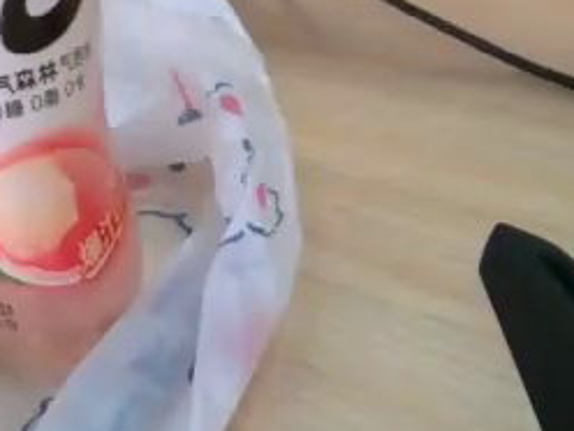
At what distance from the camera does the point at x=265, y=239 appear? [centimeters] Roughly is fine. Leave out the unit.
24

From where this photo was taken, how far away is the point at x=359, y=200? [centimeters] Roughly is fine. Leave out the unit.
33

Answer this for the image: the point at x=408, y=406 closer to the camera than the point at x=304, y=251? Return a boolean.
True

how far is it the point at x=521, y=54 to the point at x=359, y=200
[centimeters] Roughly is fine. Leave out the unit.
16

How far is it from the point at x=408, y=406 over to the point at x=304, y=251? [centimeters] Roughly is fine. Leave out the unit.
8

Identify whichever of the point at x=521, y=54 and the point at x=542, y=193 lies farther from the camera.
point at x=521, y=54

From where this photo was taken, how far away is the point at x=42, y=42? [centimeters] Roughly is fine. Leave out the unit.
16

